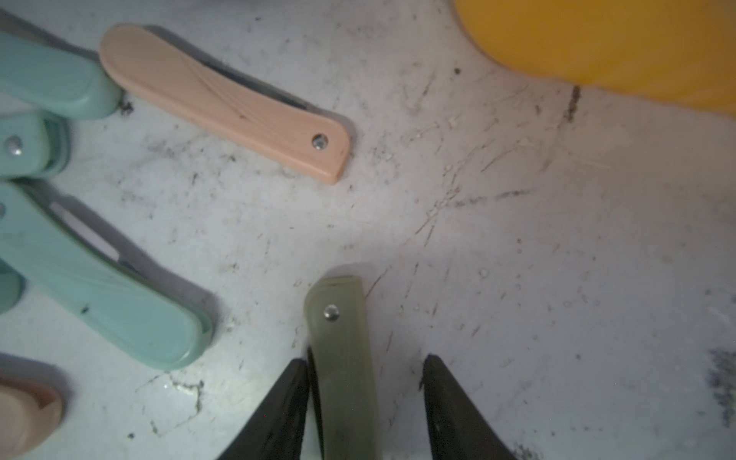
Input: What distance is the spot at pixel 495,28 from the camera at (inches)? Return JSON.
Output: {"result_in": 3.8}
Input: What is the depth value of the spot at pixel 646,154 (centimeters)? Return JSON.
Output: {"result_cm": 10.7}
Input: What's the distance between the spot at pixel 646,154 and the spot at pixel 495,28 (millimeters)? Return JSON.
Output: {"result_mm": 81}
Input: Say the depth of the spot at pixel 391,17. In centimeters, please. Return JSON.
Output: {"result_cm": 10.9}
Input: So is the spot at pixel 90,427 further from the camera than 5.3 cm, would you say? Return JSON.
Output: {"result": true}
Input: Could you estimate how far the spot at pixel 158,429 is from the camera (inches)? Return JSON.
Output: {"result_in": 3.8}
